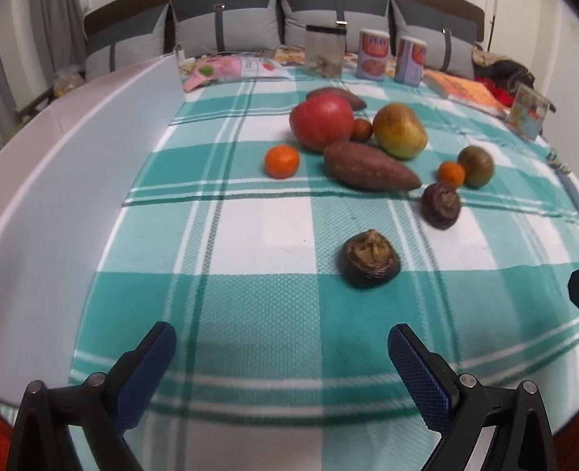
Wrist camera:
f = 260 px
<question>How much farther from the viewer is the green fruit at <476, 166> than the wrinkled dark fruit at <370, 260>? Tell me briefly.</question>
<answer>67mm behind.</answer>
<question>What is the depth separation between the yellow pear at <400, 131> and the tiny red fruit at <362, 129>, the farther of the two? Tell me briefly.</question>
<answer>36mm, approximately.</answer>
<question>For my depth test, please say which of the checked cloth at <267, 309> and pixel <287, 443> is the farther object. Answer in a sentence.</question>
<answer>That would be the checked cloth at <267, 309>.</answer>
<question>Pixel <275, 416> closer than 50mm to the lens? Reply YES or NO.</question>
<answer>NO</answer>
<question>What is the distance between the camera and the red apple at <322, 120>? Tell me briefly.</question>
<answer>Roughly 229mm from the viewpoint.</answer>
